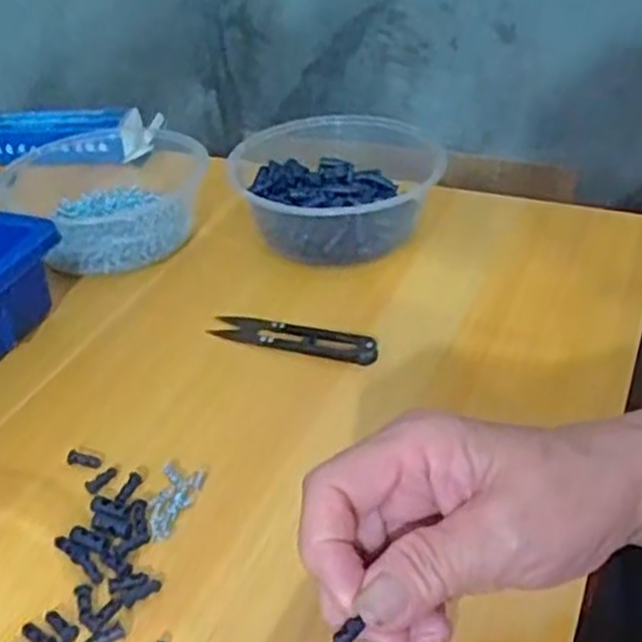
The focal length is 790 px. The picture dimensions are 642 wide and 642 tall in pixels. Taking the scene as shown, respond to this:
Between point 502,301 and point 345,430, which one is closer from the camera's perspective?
point 345,430

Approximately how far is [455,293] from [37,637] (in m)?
0.311

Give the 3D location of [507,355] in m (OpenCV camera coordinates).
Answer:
(0.103, 0.019, 0.441)

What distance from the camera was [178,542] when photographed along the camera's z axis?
0.343m

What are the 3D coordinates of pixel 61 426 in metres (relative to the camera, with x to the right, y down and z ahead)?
(-0.137, 0.055, 0.409)

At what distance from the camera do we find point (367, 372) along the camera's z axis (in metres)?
0.432

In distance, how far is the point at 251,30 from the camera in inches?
39.12

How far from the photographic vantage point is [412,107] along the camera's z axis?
1.012 metres

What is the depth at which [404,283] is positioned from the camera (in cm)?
50.8

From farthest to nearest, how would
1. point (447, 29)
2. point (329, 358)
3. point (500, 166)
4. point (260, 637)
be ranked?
point (500, 166) → point (447, 29) → point (329, 358) → point (260, 637)

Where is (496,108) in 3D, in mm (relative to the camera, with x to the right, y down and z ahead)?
(216, -262, 985)

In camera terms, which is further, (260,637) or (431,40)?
(431,40)

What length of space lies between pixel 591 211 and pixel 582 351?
0.158 metres

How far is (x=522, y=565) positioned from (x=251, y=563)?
14.1cm

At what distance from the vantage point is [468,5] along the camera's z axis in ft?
2.810

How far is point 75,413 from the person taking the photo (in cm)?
41.7

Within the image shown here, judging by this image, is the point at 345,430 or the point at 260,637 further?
the point at 345,430

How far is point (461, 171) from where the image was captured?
3.406 ft

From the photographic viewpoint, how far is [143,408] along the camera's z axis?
42.2 centimetres

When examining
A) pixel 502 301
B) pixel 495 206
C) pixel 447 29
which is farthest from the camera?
pixel 447 29

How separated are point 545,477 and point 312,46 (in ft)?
2.821

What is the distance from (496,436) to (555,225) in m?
0.346

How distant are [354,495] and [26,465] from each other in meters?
0.216
